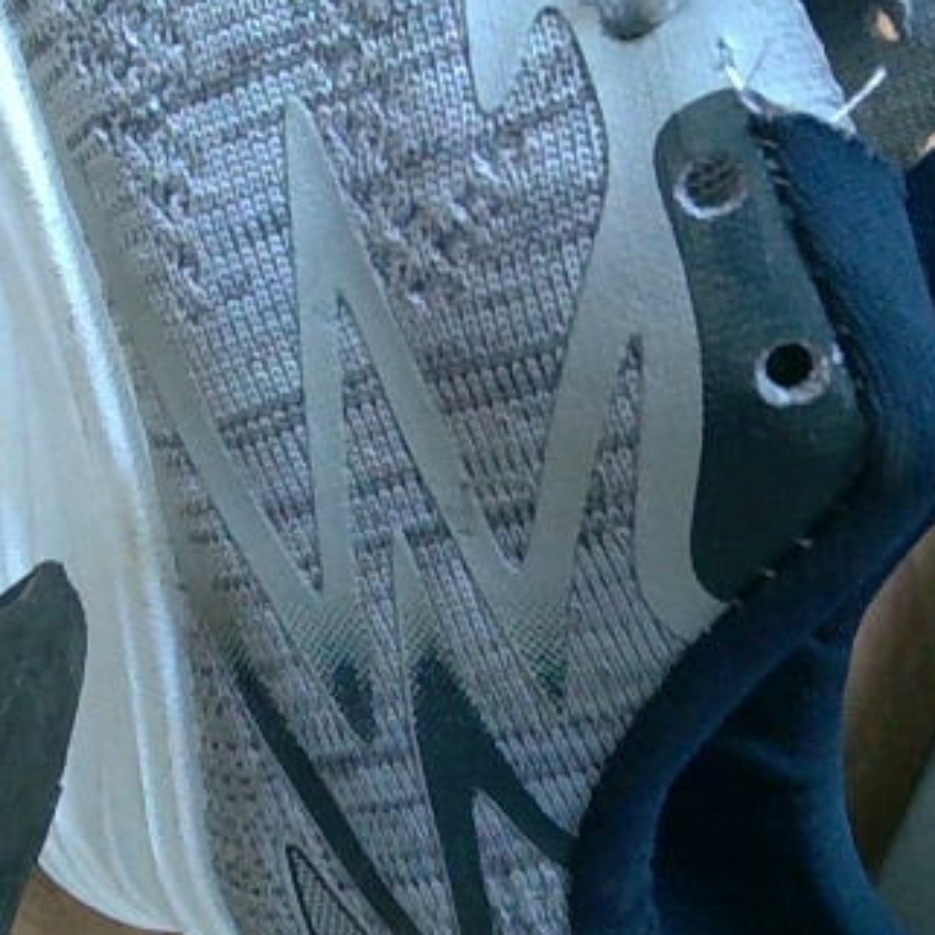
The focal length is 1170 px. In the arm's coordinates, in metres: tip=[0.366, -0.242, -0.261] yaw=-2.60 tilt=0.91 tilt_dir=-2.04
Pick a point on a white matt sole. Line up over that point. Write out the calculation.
White matt sole: pixel (7, 292)
Where the gripper would land: (539, 606)
Error right in the image ≈ -0.014 m
Error up in the image ≈ 0.025 m
Image right, in the arm's axes = (cos(yaw), sin(yaw)) = (cos(-2.60), sin(-2.60)) = (-0.857, -0.516)
Image up, in the arm's axes = (-sin(yaw), cos(yaw)) = (0.516, -0.857)
Move = error right × image right + error up × image up = -0.014 × (-0.857, -0.516) + 0.025 × (0.516, -0.857) = (0.025, -0.014) m
Goal = tip + move = (0.366, -0.242) + (0.025, -0.014) = (0.391, -0.256) m
Distance to move = √(0.025² + (-0.014)²) = 0.029 m
Lined up already (within 0.02 m)? 0.029 ≥ 0.02, so no
